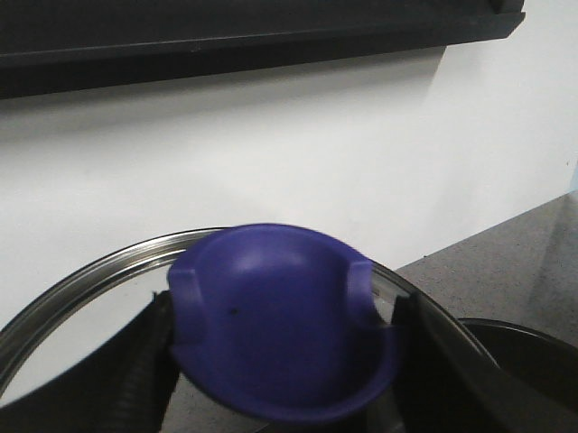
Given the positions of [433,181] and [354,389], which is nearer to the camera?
[354,389]

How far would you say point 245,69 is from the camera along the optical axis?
0.935ft

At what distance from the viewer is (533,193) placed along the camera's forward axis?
716 millimetres

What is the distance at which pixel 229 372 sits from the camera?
0.101 meters

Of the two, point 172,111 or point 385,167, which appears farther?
point 385,167

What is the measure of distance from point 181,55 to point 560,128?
24.52 inches

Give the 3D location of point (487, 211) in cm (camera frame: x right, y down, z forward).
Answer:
(29.1, 1.9, 66.0)

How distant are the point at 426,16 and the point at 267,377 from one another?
1.081 feet

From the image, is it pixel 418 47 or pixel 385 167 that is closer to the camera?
pixel 418 47

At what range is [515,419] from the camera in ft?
0.209

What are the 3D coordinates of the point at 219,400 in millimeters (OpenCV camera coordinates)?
(-14, 41, 90)

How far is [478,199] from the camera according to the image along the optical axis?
2.068ft

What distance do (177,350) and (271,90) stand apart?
297mm

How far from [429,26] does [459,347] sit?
0.320 meters

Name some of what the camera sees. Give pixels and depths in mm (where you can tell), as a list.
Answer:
- dark shelf [254, 37]: 273 mm
- purple knob [281, 319]: 116 mm
- glass lid [82, 289]
- white wall [272, 153]: 396 mm

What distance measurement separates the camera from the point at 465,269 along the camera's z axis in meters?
0.597

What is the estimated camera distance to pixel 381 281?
7.48 inches

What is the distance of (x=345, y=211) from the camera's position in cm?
47.9
